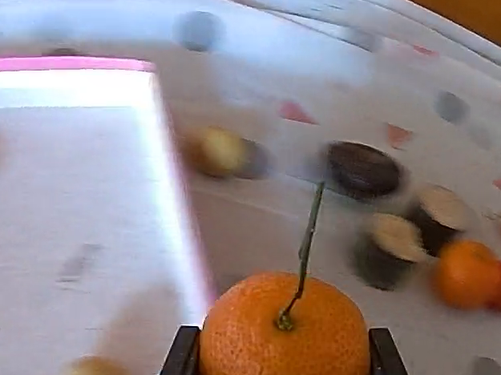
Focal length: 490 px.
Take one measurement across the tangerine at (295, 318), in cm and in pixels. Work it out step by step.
Real size ≈ 3.5 cm
Edges: (201, 348), (352, 301)
Apparent size = √((352 − 201)² + (348 − 301)²) = 158 px
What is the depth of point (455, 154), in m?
0.376
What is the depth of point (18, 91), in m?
0.238
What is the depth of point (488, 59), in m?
0.504
